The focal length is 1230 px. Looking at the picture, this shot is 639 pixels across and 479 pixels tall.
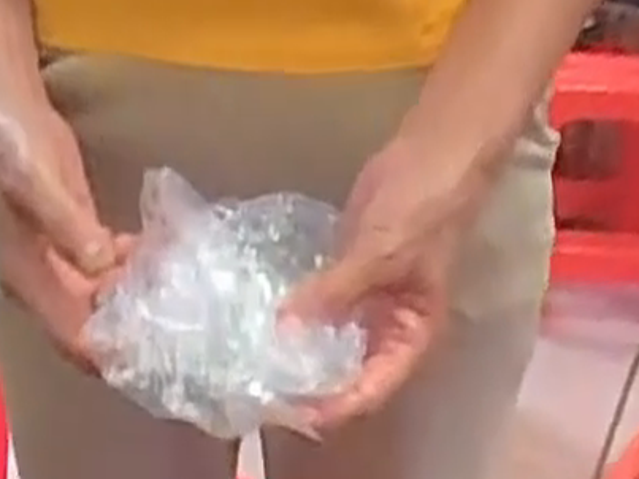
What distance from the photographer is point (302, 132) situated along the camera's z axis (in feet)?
1.937

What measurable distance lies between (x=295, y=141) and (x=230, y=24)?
0.266ft

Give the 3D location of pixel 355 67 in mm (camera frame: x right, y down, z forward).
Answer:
(16, -79, 569)

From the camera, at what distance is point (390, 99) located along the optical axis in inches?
23.00

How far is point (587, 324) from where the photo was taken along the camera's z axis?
2.315m

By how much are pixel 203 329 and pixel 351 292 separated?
0.197 feet

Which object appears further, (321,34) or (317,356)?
(321,34)

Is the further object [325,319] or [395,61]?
[395,61]

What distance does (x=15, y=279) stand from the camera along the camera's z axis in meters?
0.511

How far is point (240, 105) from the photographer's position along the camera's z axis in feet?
1.824

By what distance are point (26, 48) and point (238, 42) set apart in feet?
0.322

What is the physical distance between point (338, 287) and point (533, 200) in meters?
0.193

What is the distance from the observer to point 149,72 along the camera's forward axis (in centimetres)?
55.8

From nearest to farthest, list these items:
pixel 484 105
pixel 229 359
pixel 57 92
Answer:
pixel 229 359 < pixel 484 105 < pixel 57 92

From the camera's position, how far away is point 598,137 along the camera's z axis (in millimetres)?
2173

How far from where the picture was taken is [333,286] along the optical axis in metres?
0.482

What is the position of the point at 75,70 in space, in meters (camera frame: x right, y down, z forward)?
(-0.116, -0.081, 0.584)

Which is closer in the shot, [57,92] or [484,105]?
[484,105]

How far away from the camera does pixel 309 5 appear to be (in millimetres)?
537

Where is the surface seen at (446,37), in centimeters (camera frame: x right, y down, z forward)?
(5.9, -9.5, 58.6)

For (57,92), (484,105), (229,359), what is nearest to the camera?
(229,359)

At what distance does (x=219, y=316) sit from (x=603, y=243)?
200.2 centimetres

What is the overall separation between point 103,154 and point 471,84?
17.8cm
